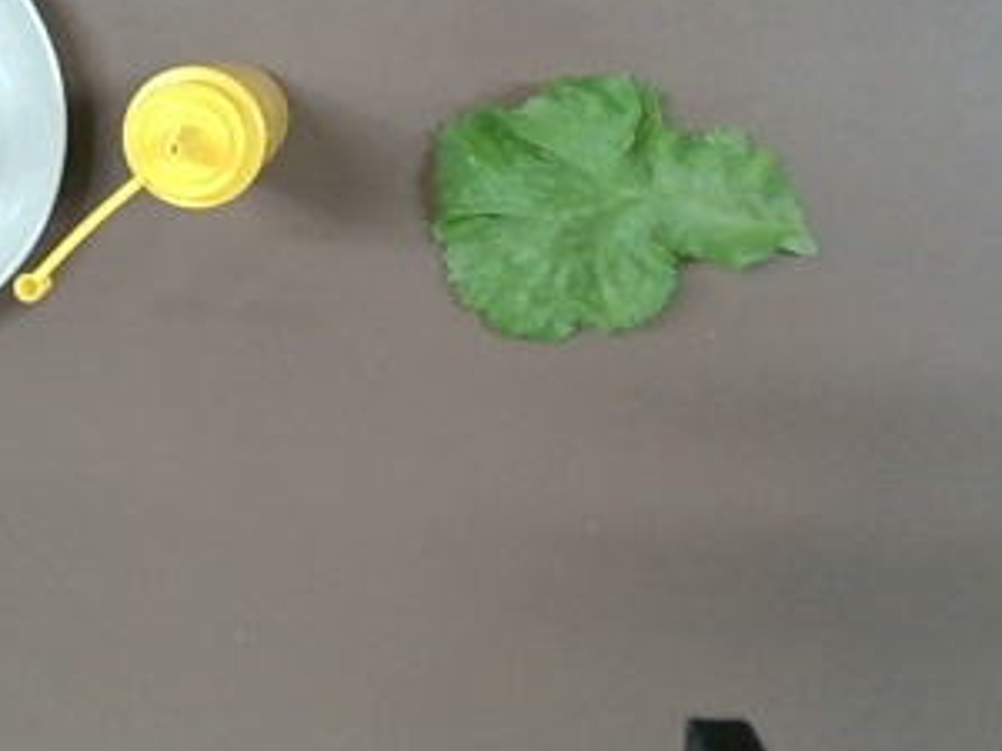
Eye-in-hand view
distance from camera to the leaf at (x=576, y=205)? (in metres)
0.566 m.
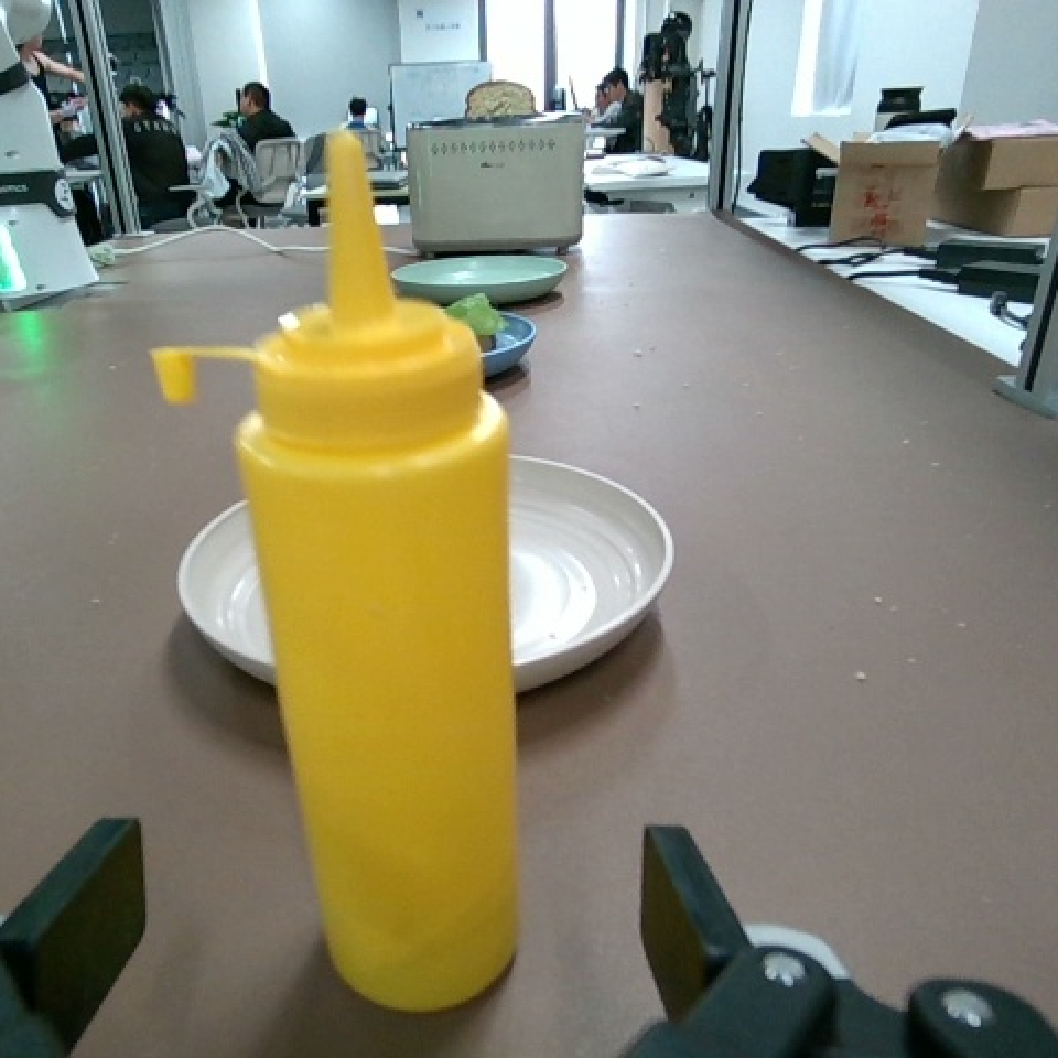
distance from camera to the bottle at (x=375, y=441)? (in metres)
0.127 m.
